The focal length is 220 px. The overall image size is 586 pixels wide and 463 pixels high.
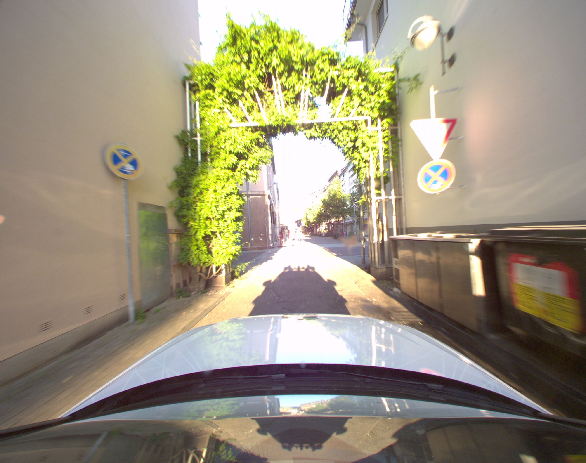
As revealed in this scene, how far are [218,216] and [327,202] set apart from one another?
36.5m

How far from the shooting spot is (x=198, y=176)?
6.17 metres

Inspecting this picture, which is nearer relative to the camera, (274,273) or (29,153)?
(29,153)

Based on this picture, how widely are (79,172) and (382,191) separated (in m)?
6.43

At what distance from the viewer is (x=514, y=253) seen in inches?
92.5

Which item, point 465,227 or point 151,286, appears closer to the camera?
point 465,227

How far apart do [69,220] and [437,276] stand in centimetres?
548

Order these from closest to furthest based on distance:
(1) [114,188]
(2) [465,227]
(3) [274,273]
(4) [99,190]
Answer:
(4) [99,190] < (1) [114,188] < (2) [465,227] < (3) [274,273]

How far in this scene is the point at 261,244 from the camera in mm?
20676

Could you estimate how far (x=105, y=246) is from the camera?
139 inches

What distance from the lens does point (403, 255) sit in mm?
4443

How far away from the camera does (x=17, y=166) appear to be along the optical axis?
2450 mm

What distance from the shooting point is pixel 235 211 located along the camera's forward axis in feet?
20.4

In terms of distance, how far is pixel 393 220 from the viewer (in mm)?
6295

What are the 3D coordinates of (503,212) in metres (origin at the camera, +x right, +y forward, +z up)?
(3.10, 3.30, 0.26)

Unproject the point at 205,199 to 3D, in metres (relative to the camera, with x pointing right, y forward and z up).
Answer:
(-2.52, 6.03, 0.83)

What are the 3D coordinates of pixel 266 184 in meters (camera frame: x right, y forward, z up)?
(-2.90, 20.96, 4.32)

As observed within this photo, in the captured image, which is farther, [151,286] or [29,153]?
[151,286]

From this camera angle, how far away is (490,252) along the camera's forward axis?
276cm

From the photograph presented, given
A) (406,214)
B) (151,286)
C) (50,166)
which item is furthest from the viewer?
(406,214)

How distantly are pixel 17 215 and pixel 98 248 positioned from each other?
1084 mm

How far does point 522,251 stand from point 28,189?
546 centimetres

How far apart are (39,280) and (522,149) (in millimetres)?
6345
